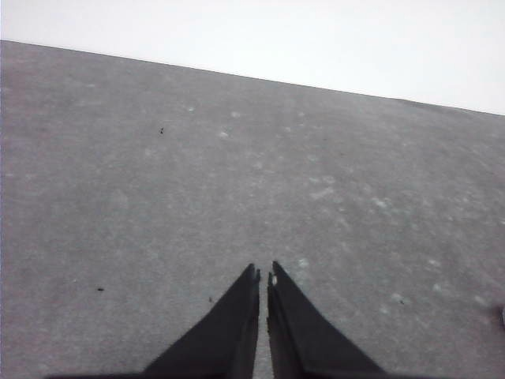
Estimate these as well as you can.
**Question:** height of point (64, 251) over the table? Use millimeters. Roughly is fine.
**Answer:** Roughly 0 millimeters

